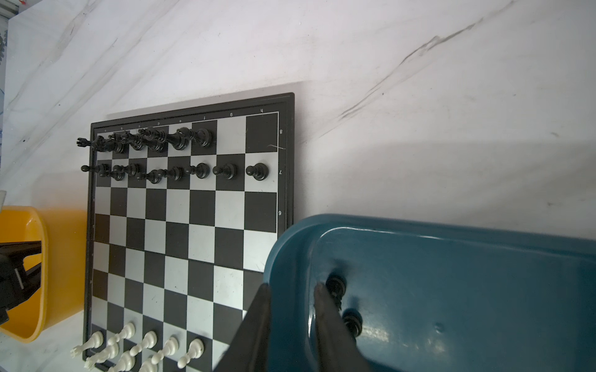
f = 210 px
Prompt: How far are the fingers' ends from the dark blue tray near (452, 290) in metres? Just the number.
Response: 0.143

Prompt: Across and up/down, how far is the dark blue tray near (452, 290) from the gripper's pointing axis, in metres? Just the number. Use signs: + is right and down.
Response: (0.125, 0.056)

